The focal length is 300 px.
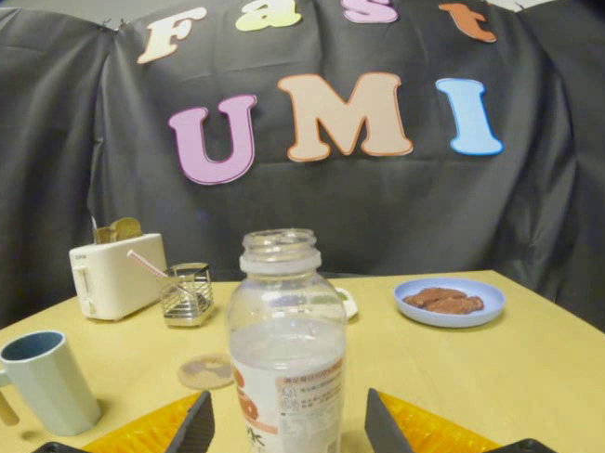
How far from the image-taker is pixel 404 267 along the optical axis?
0.796 meters

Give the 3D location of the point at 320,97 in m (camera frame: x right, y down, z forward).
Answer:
(0.051, -0.432, 0.811)

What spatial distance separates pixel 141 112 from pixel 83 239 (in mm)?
553

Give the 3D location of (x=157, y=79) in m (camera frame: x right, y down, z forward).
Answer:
(-0.509, -0.648, 0.900)

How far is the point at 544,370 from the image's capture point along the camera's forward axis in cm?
22.2

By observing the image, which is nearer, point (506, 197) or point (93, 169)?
point (506, 197)

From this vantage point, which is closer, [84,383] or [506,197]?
[84,383]

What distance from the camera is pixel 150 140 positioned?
914 millimetres

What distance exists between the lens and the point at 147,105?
0.910 metres

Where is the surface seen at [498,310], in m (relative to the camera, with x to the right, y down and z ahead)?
(0.294, 0.128, 0.368)

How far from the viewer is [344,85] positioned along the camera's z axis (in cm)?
80.0

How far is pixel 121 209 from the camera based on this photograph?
93.3 cm

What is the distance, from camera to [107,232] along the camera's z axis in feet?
1.829

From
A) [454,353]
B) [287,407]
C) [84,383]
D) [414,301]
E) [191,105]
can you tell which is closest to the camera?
[287,407]

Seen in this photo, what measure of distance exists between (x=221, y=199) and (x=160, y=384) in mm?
692

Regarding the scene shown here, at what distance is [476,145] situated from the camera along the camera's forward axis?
74.2 centimetres

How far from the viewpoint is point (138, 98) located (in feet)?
3.008

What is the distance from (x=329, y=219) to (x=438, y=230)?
29.9 cm

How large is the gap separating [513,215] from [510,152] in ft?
0.701

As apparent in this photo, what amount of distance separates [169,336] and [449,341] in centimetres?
38.9

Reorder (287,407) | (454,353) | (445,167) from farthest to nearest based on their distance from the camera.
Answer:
1. (445,167)
2. (454,353)
3. (287,407)

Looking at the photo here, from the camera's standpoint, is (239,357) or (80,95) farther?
(80,95)

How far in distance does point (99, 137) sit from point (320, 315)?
1195 mm
